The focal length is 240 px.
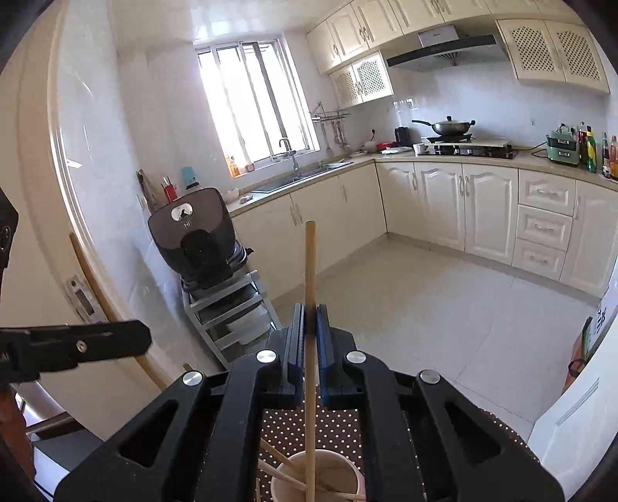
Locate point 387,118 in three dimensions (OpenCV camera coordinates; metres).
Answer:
(0.794, -1.350, 2.046)

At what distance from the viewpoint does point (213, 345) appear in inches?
31.54

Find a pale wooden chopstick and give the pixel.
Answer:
[310,266]

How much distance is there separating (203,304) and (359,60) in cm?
225.8

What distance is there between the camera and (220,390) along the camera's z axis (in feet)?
0.218

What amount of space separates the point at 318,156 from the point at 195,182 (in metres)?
1.194

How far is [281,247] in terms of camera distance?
1.597 meters

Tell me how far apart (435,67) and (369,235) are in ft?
5.255

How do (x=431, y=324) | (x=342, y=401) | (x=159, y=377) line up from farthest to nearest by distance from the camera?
1. (x=431, y=324)
2. (x=159, y=377)
3. (x=342, y=401)

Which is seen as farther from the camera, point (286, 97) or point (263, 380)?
point (286, 97)

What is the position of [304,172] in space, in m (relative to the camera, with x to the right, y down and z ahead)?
(-0.035, -0.713, 2.059)

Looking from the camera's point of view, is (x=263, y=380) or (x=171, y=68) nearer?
(x=263, y=380)

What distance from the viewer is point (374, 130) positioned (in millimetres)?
2267

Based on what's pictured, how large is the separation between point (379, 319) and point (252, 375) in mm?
1362

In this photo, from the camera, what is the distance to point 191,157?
1.583m

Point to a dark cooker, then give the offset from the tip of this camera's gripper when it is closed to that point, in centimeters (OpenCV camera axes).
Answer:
(196, 235), offset (-34.9, -8.8, 55.4)

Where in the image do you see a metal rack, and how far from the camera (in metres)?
(231, 308), 0.833 metres

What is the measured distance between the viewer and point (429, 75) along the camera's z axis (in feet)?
4.597

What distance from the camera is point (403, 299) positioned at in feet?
4.558

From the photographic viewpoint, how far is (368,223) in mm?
1980
